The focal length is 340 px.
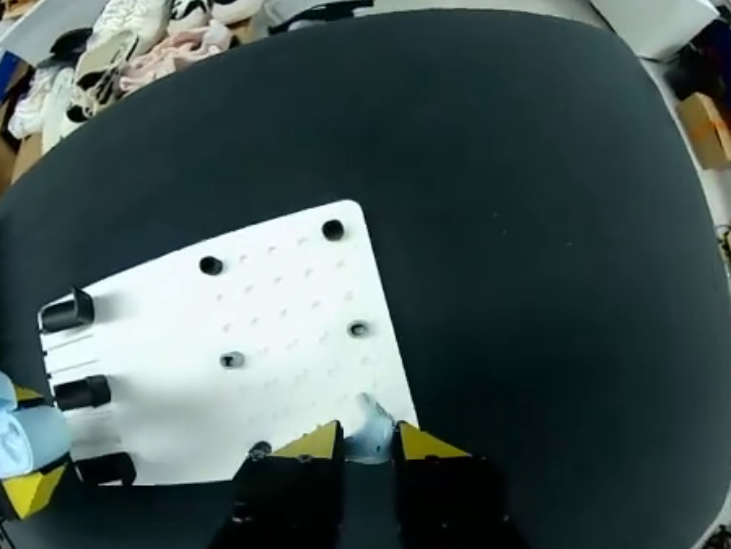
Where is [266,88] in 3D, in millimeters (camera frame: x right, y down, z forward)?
(-78, -147, 234)

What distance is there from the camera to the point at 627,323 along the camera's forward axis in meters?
0.21

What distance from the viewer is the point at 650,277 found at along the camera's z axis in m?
0.21

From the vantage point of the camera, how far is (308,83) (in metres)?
0.23

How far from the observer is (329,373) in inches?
7.77

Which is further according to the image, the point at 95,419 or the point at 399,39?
the point at 399,39

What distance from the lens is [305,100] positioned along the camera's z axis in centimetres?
23.2

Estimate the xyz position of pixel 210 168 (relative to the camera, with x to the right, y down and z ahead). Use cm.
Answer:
(-11.2, -7.8, 22.4)

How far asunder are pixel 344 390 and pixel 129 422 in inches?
6.53

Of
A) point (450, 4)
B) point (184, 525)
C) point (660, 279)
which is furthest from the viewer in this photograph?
point (450, 4)

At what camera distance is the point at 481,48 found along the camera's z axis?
9.51 inches

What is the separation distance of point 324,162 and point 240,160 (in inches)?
2.43

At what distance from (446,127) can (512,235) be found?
0.09 metres

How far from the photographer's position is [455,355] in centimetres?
20.7

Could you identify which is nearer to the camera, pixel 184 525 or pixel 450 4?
pixel 184 525

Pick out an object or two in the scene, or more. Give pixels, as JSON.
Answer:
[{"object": "earbud", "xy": [367, 421]}]

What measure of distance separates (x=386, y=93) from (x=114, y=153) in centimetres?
23.6

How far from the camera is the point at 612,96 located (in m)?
0.24
